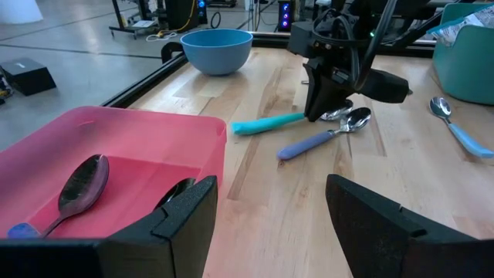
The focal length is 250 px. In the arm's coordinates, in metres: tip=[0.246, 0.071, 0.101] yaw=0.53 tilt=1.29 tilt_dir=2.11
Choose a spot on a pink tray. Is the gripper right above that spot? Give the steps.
Pink tray: pixel (164, 147)
Where the gripper would land: below the image
Error right in the image ~ -0.114 m
Error up in the image ~ 0.156 m
Image right, in the arm's axes = (cos(yaw), sin(yaw)) = (cos(0.53), sin(0.53)) = (0.863, 0.506)
Image up, in the arm's axes = (-sin(yaw), cos(yaw)) = (-0.506, 0.863)
Move = error right * image right + error up * image up = -0.114 * (0.863, 0.506) + 0.156 * (-0.506, 0.863) = (-0.177, 0.077) m
Goal = tip + move = (0.246, 0.071) + (-0.177, 0.077) = (0.069, 0.148) m
Distance to move = sqrt((-0.177)**2 + 0.077**2) = 0.193 m
Lined up (within 0.02 m)? 0.193 >= 0.02, so no
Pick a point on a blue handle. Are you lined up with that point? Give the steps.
Blue handle: pixel (266, 123)
Where the gripper would land: below the image
Error right in the image ~ 0.010 m
Error up in the image ~ 0.223 m
Image right, in the arm's axes = (cos(yaw), sin(yaw)) = (cos(0.53), sin(0.53)) = (0.863, 0.506)
Image up, in the arm's axes = (-sin(yaw), cos(yaw)) = (-0.506, 0.863)
Move = error right * image right + error up * image up = 0.010 * (0.863, 0.506) + 0.223 * (-0.506, 0.863) = (-0.104, 0.198) m
Goal = tip + move = (0.246, 0.071) + (-0.104, 0.198) = (0.142, 0.269) m
Distance to move = sqrt((-0.104)**2 + 0.198**2) = 0.224 m
Lined up (within 0.02 m)? 0.224 >= 0.02, so no
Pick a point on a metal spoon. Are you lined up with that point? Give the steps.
Metal spoon: pixel (353, 120)
Where the gripper would land: below the image
Error right in the image ~ 0.136 m
Error up in the image ~ 0.233 m
Image right, in the arm's axes = (cos(yaw), sin(yaw)) = (cos(0.53), sin(0.53)) = (0.863, 0.506)
Image up, in the arm's axes = (-sin(yaw), cos(yaw)) = (-0.506, 0.863)
Move = error right * image right + error up * image up = 0.136 * (0.863, 0.506) + 0.233 * (-0.506, 0.863) = (-0.001, 0.270) m
Goal = tip + move = (0.246, 0.071) + (-0.001, 0.270) = (0.245, 0.341) m
Distance to move = sqrt((-0.001)**2 + 0.270**2) = 0.270 m
Lined up (within 0.02 m)? 0.270 >= 0.02, so no
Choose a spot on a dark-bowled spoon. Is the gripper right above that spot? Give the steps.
Dark-bowled spoon: pixel (81, 192)
Where the gripper would land: below the image
Error right in the image ~ -0.178 m
Error up in the image ~ 0.089 m
Image right, in the arm's axes = (cos(yaw), sin(yaw)) = (cos(0.53), sin(0.53)) = (0.863, 0.506)
Image up, in the arm's axes = (-sin(yaw), cos(yaw)) = (-0.506, 0.863)
Move = error right * image right + error up * image up = -0.178 * (0.863, 0.506) + 0.089 * (-0.506, 0.863) = (-0.199, -0.013) m
Goal = tip + move = (0.246, 0.071) + (-0.199, -0.013) = (0.047, 0.058) m
Distance to move = sqrt((-0.199)**2 + (-0.013)**2) = 0.199 m
Lined up (within 0.02 m)? 0.199 >= 0.02, so no
